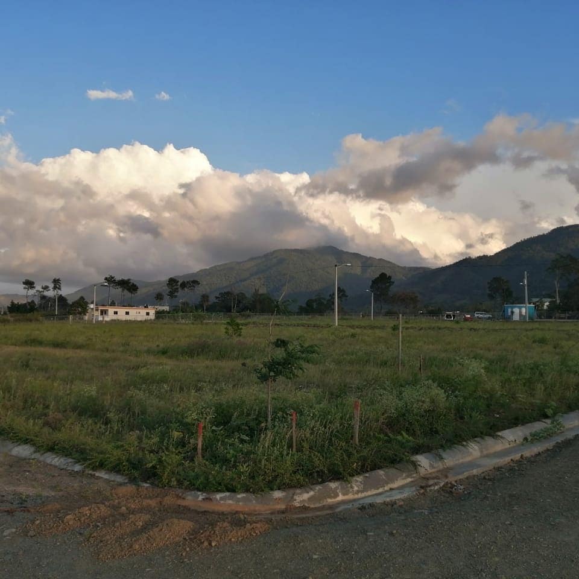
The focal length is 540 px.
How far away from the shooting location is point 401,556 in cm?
441

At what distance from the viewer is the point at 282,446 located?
670cm

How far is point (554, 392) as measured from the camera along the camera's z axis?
1160 cm

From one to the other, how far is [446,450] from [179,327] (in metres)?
46.4

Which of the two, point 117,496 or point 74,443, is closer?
point 117,496

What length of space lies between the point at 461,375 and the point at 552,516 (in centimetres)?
697

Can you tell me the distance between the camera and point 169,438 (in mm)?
7309

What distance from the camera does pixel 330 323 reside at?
61250mm

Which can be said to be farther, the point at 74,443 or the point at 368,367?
the point at 368,367

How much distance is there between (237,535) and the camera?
15.6ft

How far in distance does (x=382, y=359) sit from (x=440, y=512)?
471 inches

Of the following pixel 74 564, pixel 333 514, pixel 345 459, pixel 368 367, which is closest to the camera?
pixel 74 564

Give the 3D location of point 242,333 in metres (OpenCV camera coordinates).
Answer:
(-3.01, 2.85, 34.62)

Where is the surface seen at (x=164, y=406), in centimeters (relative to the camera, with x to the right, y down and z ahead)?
(-218, 205, 940)

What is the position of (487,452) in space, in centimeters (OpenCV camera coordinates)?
(289, 238, 784)

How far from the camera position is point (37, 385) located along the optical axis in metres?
11.6

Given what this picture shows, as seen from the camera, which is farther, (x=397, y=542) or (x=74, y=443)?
(x=74, y=443)

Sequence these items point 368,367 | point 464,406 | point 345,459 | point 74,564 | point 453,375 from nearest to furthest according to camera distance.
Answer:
1. point 74,564
2. point 345,459
3. point 464,406
4. point 453,375
5. point 368,367

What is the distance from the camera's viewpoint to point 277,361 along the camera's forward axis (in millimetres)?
7523

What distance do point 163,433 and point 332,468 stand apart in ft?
8.71

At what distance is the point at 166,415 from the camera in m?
8.82

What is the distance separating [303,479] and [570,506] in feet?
9.20

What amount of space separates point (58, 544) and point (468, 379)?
29.9 feet
